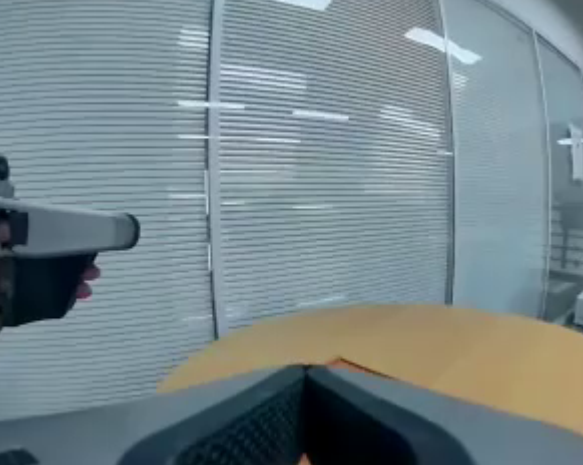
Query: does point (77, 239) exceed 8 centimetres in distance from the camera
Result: Yes.
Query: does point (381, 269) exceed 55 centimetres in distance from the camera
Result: Yes.
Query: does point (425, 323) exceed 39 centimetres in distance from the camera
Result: Yes.
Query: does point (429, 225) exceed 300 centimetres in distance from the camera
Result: No.
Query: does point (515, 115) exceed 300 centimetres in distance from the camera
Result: No.
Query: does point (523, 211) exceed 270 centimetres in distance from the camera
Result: No.
